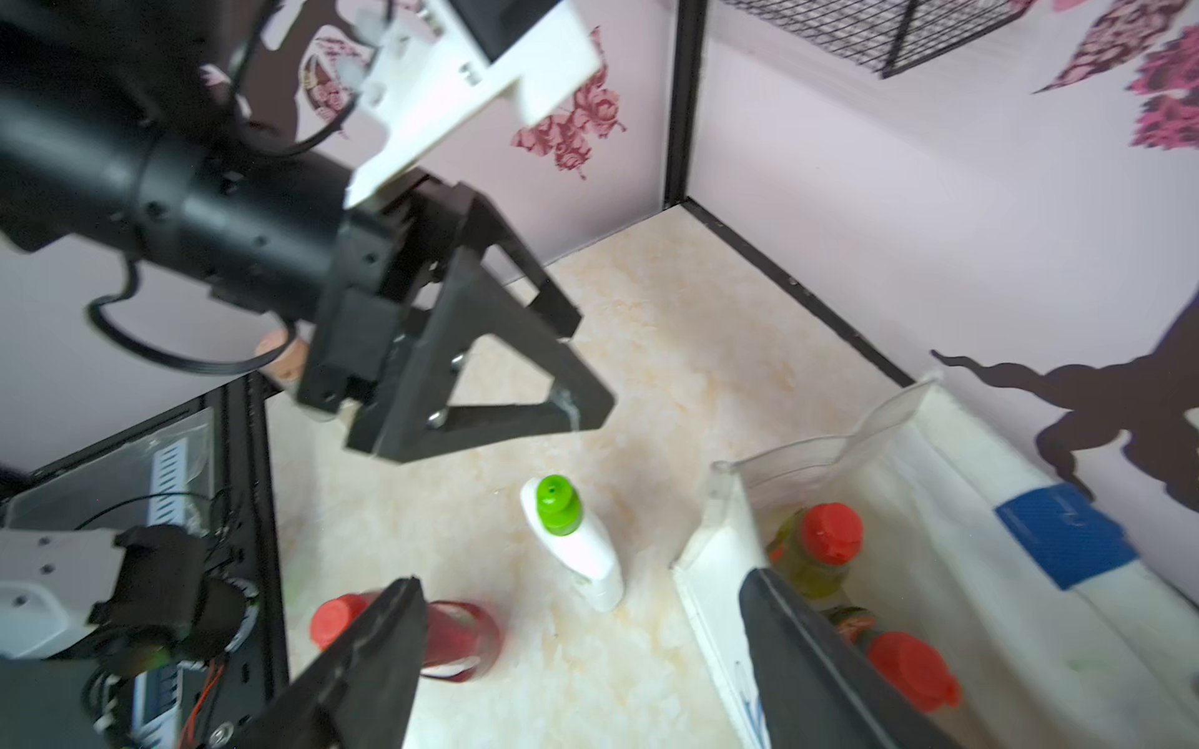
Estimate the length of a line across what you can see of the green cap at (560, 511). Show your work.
True size ≈ 4.0 cm
Opposite edges: (544, 478), (571, 532)
Size in pixels = √((571 − 544)² + (532 − 478)²) = 60 px
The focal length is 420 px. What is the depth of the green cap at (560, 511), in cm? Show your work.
Depth = focal length × true size ÷ size in pixels = 420 × 4.0 ÷ 60 = 28.0 cm
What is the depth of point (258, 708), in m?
0.371
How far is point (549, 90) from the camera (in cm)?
13.2
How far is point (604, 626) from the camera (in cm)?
39.2
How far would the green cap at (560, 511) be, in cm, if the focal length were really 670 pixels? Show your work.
Depth = focal length × true size ÷ size in pixels = 670 × 4.0 ÷ 60 = 44.7 cm
